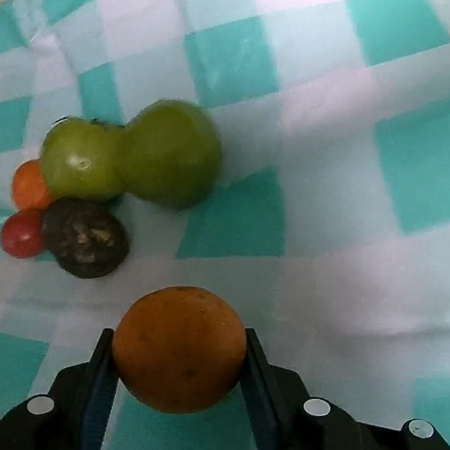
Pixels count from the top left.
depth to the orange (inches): 4
